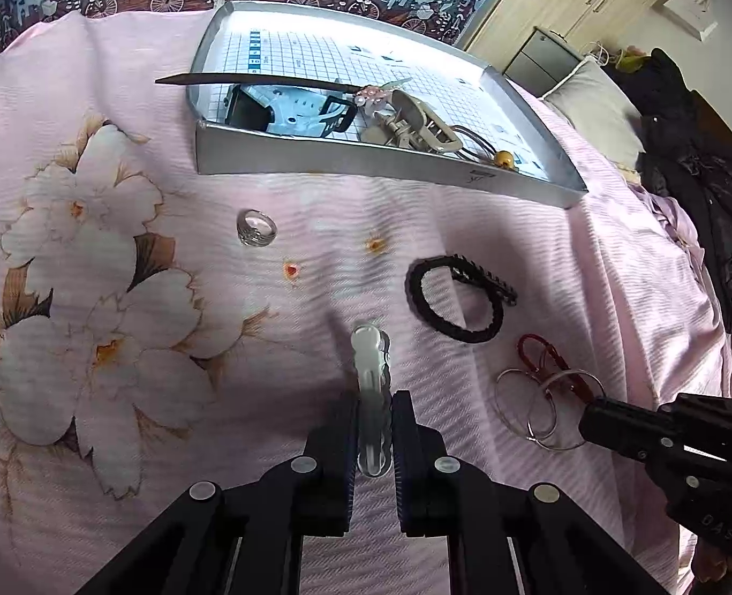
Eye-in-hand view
> whether the spot at pixel (148, 160) is farther from the viewer than the spot at pixel (179, 93)
1: No
2: Yes
1: No
> At what distance from the camera does the spot at pixel (485, 364) appear?
1: 9.0 cm
2: 28.0 cm
3: 49.4 cm
4: 15.8 cm
4: 15.8 cm
> Determine whether the spot at pixel (273, 279) is positioned farther from the camera than the spot at pixel (252, 468).
1: No
2: Yes
2: Yes
> I need to know which of the spot at pixel (173, 439) and the spot at pixel (280, 246) is farther from the camera.
1: the spot at pixel (173, 439)
2: the spot at pixel (280, 246)
2: the spot at pixel (280, 246)
